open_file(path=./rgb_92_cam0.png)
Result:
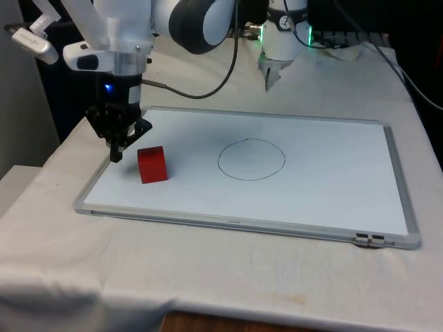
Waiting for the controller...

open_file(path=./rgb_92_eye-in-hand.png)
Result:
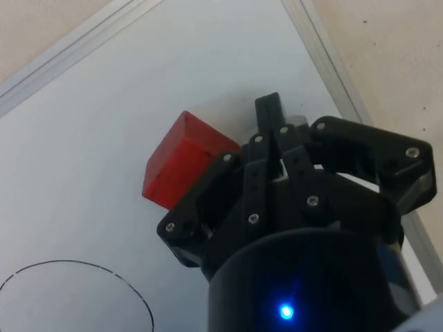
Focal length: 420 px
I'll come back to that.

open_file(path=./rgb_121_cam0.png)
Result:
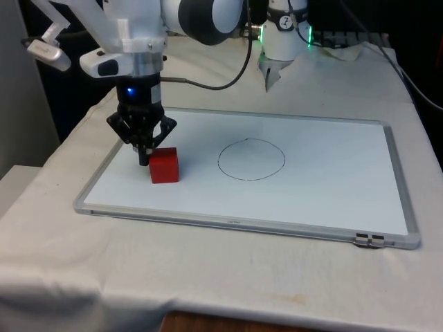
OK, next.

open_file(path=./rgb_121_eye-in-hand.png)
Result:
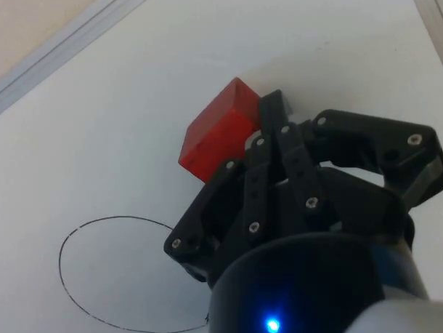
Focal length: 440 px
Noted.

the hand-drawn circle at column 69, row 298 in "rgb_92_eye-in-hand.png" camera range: 36.5 cm
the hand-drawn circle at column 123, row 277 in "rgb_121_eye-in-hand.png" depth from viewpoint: 38.5 cm
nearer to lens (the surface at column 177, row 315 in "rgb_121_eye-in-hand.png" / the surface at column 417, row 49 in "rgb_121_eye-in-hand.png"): The surface at column 417, row 49 in "rgb_121_eye-in-hand.png"
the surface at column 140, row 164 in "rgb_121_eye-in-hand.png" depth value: 32.0 cm
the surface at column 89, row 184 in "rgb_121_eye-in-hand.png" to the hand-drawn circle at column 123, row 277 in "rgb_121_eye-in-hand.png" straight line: 9.9 cm
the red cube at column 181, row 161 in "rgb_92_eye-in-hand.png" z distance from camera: 25.5 cm
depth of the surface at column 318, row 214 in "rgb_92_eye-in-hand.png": 13.1 cm
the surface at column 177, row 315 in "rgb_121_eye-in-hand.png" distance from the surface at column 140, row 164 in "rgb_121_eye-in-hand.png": 16.7 cm
